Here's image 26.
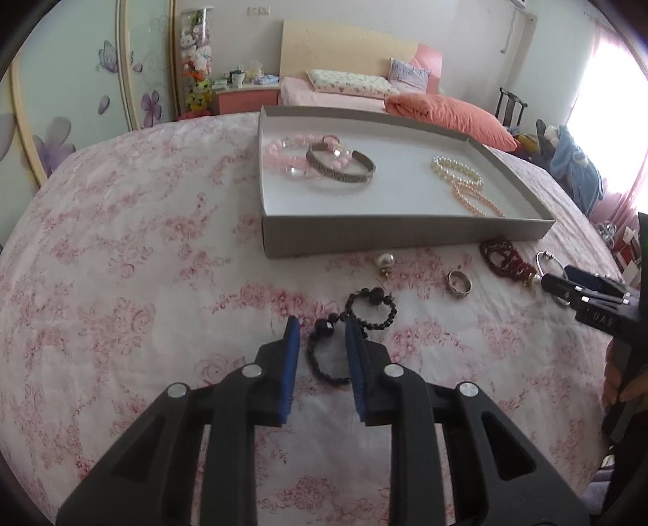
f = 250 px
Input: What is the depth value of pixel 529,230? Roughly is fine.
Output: That's 19 cm.
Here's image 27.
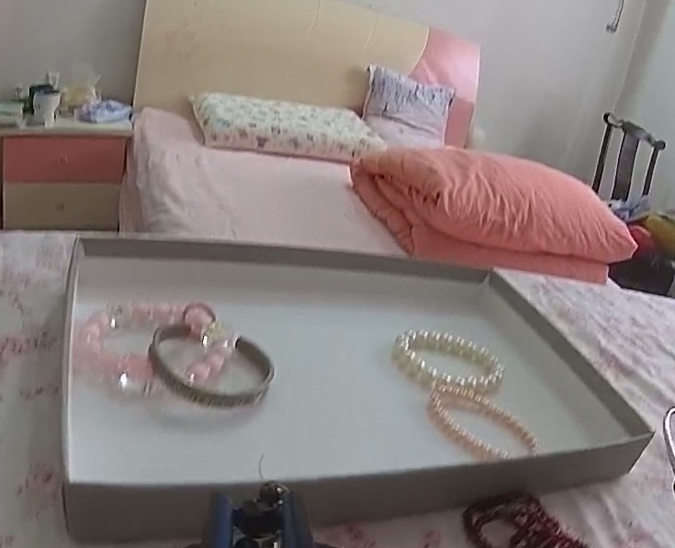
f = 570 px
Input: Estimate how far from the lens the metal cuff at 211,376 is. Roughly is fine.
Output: Roughly 28 cm from the viewpoint.
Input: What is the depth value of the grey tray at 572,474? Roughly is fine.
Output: 28 cm.
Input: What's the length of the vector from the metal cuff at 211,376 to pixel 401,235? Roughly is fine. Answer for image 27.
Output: ~119 cm
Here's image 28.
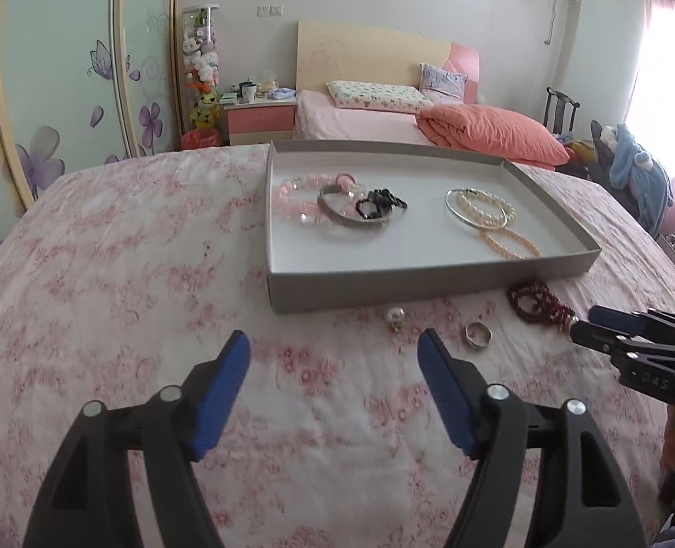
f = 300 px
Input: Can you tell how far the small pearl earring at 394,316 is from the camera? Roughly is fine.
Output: The small pearl earring at 394,316 sits about 18 cm away.
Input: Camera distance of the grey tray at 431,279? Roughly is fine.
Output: Approximately 18 cm.
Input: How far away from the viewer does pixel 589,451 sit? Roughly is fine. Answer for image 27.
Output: Pixel 589,451 sits about 27 cm away.
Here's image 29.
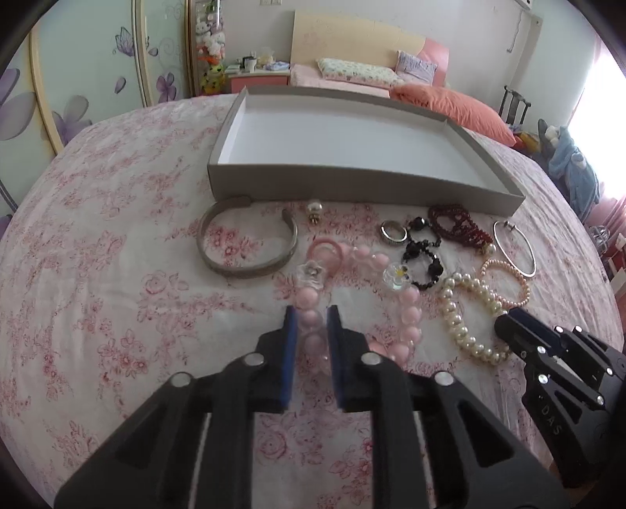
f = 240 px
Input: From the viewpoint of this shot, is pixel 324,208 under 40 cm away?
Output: yes
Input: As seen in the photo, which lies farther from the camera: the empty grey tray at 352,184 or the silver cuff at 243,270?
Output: That would be the empty grey tray.
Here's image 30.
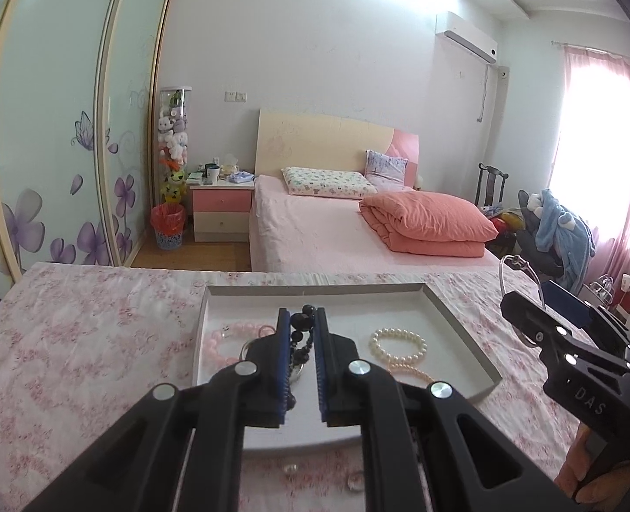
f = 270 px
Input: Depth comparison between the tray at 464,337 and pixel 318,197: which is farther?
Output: Pixel 318,197 is more distant.
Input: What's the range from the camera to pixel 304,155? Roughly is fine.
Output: That's 205 cm.
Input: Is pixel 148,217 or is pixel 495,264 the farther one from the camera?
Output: Pixel 148,217, by depth.
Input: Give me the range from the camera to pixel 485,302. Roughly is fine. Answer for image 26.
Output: 15 cm from the camera.
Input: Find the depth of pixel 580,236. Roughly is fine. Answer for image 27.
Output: Estimated at 141 cm.
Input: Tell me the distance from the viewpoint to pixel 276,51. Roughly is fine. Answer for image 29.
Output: Roughly 145 cm.
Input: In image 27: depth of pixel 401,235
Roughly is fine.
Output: Looks like 144 cm.
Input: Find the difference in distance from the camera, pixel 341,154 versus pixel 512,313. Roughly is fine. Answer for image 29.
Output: About 9 cm.
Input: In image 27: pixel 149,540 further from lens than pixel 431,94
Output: no
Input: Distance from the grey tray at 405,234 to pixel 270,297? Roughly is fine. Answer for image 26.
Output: Around 10 cm.
